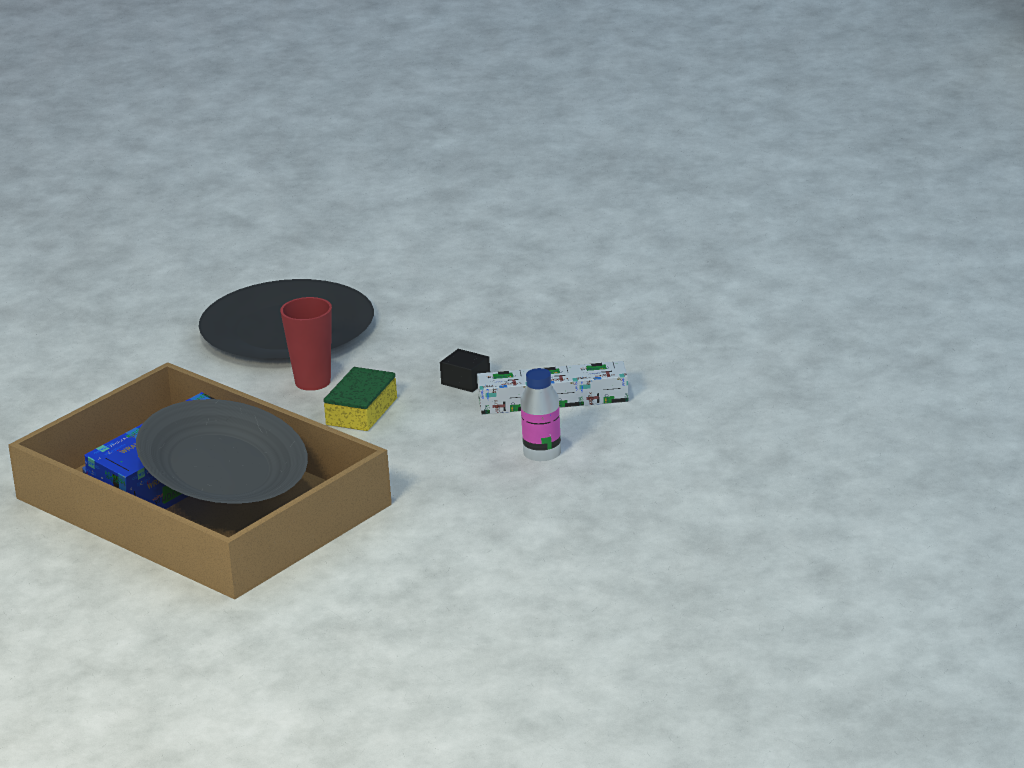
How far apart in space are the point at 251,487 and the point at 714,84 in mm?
1448

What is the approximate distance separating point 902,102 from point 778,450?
1.104 meters

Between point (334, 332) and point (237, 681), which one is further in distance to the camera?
point (334, 332)

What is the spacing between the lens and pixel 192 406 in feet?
11.041

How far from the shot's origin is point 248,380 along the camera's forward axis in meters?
3.640

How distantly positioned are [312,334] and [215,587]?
0.481 m

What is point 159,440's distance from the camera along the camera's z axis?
3315 millimetres

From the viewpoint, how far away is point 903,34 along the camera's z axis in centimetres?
459.7

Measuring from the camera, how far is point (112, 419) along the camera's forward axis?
11.404 feet

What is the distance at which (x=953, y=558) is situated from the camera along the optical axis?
317.6 centimetres

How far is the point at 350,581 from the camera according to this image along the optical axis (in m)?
3.196

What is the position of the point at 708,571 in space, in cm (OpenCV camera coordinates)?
(22.2, 21.2, 317.7)

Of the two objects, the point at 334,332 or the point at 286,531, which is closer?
the point at 286,531

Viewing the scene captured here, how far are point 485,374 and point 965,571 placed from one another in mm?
706

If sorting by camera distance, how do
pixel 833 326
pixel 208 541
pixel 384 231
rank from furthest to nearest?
pixel 384 231 → pixel 833 326 → pixel 208 541

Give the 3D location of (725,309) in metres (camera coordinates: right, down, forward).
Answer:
(0.285, -0.100, 3.752)

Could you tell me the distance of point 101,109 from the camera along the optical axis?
4.482m

